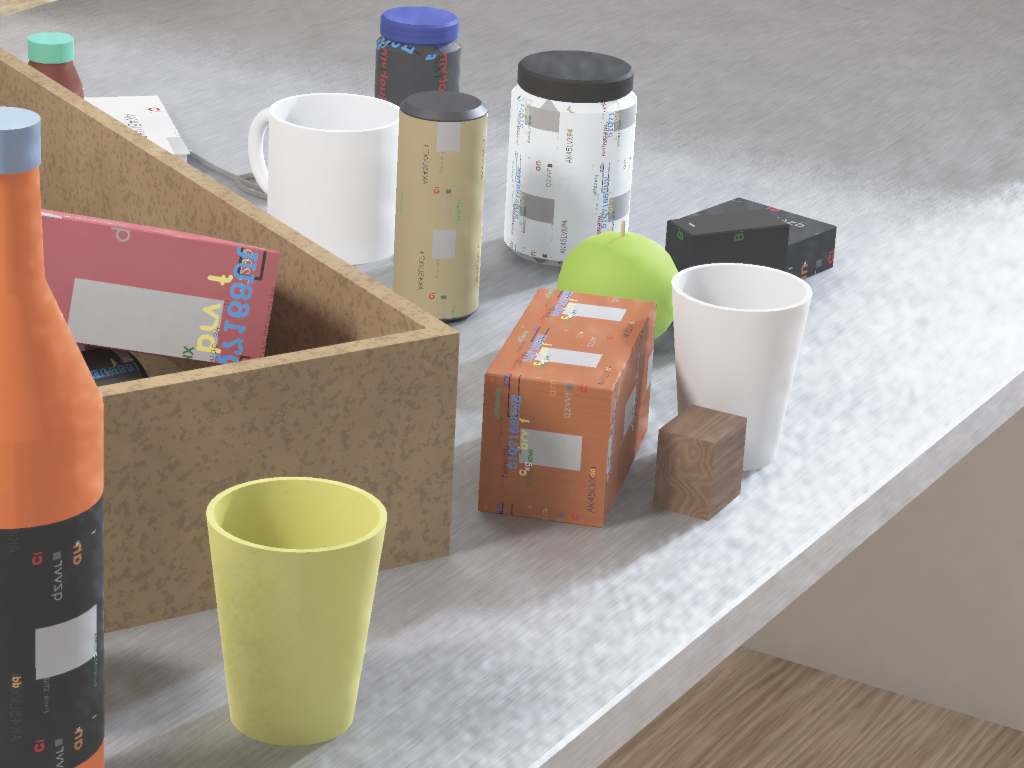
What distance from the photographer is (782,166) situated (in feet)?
6.78

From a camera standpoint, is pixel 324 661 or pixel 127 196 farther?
pixel 127 196

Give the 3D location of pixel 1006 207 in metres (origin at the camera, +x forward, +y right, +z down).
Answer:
(2.004, 0.348, -0.124)

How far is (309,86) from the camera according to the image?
219.6 centimetres

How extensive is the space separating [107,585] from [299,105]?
60.3 centimetres

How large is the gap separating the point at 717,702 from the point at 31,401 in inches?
74.38

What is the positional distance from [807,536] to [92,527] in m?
0.48

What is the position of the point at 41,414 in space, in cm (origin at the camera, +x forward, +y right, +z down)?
(107.4, -17.7, 1.2)

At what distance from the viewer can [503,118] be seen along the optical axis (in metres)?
2.14

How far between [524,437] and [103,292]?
0.23 meters

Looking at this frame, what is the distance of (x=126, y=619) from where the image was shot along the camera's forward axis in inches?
52.60

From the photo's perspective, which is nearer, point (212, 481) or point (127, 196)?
point (212, 481)

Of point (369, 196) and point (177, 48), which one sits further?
point (177, 48)

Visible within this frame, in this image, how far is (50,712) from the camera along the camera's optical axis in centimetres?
111.9

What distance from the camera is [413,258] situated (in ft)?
5.63

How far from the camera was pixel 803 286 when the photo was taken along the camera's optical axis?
1543 millimetres

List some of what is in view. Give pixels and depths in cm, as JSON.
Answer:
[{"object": "mug", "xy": [331, 170], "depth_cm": 179.7}, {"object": "cup", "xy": [739, 346], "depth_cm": 151.0}]

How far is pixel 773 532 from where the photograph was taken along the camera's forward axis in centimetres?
147.6
